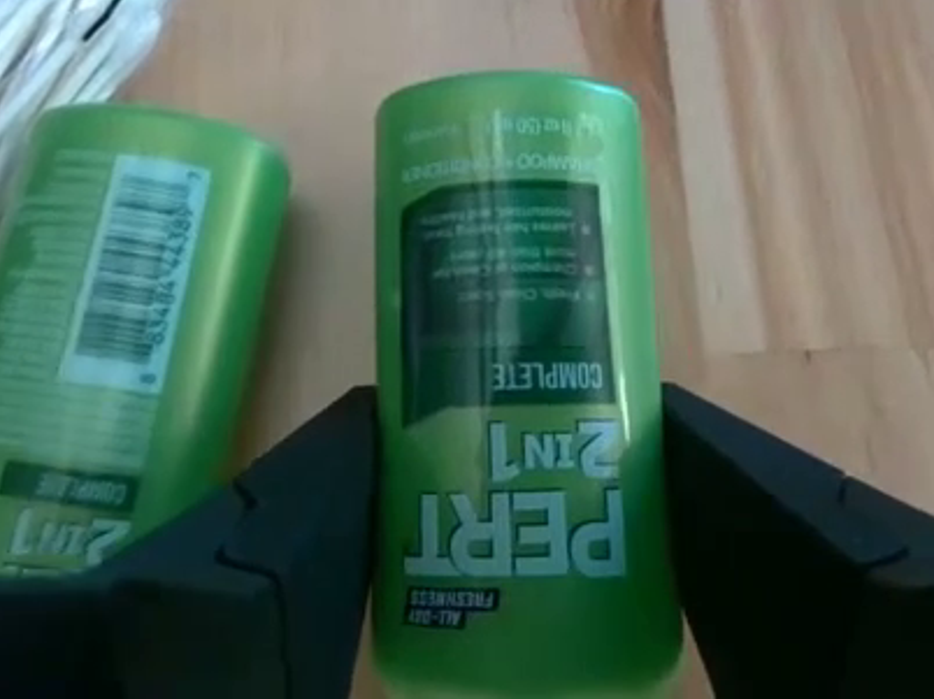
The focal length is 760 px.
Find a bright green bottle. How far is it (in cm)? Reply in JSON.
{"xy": [526, 609], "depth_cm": 8.3}
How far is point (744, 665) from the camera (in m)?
0.076
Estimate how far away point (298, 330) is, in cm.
11.9
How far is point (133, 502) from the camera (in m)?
0.092
